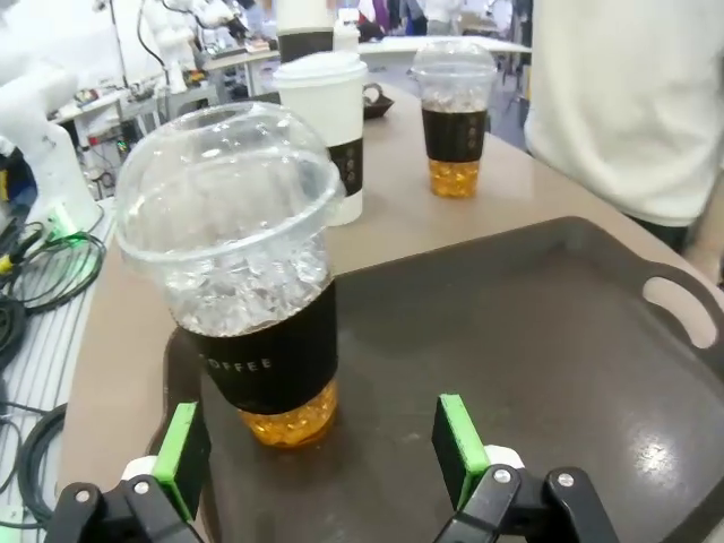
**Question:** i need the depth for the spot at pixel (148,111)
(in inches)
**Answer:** Looks like 80.0 inches.

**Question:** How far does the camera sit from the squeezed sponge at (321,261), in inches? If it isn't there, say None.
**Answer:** None

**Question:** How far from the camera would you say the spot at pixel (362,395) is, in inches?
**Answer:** The depth is 10.1 inches.

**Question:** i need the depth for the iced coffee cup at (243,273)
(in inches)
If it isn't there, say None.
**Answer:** It's 5.3 inches away.

